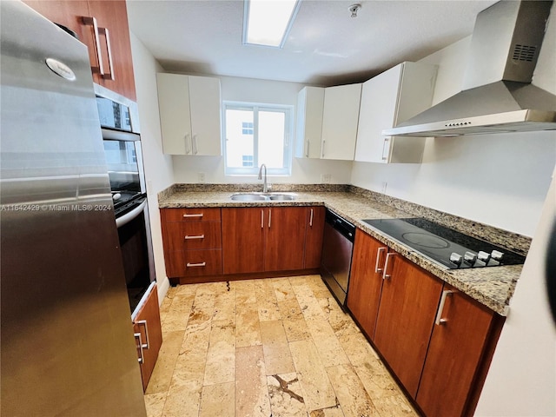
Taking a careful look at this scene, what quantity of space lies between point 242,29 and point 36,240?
175 centimetres

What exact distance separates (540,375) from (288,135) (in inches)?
109

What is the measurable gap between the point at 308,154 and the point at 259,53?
1.12m

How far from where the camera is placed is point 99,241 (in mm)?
599

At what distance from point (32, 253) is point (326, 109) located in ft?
8.55

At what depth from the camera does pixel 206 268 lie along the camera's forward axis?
7.66 feet

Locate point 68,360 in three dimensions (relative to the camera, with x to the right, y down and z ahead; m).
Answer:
(-0.48, 0.35, 0.50)

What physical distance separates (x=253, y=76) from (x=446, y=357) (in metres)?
2.89

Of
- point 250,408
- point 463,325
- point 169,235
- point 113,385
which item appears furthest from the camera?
point 169,235

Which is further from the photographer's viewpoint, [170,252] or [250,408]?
[170,252]

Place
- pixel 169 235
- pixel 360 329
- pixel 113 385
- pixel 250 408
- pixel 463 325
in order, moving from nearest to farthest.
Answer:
pixel 113 385 < pixel 463 325 < pixel 250 408 < pixel 360 329 < pixel 169 235

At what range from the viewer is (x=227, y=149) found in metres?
2.80

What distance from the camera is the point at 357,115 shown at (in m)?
2.35

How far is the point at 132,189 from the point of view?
3.76ft

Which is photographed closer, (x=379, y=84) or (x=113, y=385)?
(x=113, y=385)

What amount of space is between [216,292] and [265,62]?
231cm

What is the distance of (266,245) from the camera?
7.83 feet

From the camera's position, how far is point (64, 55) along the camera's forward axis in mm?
494

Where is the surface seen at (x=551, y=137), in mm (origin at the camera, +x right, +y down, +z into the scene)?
(1419, -368, 1147)

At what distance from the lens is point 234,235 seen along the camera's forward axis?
2.30 m

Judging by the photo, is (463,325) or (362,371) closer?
(463,325)

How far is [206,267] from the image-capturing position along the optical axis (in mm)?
2328

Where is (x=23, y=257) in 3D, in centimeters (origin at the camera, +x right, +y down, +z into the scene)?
(-46, 9, 40)
